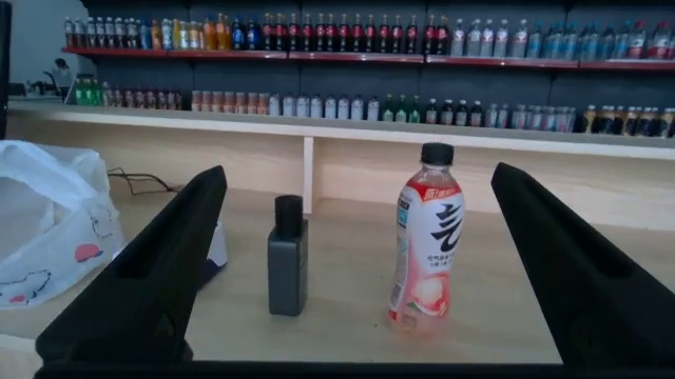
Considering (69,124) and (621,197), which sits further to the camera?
(69,124)

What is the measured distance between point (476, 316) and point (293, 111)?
1928 mm

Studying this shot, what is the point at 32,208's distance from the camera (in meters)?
0.540

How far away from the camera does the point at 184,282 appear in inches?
3.43

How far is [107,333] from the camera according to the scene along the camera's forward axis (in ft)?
0.205

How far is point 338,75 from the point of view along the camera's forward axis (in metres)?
2.183

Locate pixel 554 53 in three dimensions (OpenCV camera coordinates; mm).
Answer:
(1141, -716, 1776)

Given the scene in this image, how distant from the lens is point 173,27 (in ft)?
6.596

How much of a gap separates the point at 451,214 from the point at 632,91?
226.9 centimetres

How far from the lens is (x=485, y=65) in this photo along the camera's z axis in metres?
1.921

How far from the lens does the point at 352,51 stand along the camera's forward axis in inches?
78.62

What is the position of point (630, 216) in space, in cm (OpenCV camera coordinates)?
(52.7, 4.7, 60.9)

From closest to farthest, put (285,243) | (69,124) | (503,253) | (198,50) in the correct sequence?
(285,243), (503,253), (69,124), (198,50)

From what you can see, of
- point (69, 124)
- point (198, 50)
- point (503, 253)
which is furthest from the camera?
point (198, 50)

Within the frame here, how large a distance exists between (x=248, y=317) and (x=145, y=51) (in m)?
2.232

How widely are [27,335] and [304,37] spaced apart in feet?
6.497

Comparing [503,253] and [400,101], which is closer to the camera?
[503,253]

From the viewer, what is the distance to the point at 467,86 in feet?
6.695

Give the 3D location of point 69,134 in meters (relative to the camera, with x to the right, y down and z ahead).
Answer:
(-0.641, -0.135, 0.823)

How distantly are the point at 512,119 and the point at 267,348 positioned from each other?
197.2cm

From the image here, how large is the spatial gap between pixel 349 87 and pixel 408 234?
6.597ft

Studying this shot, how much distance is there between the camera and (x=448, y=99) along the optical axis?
194.6 centimetres
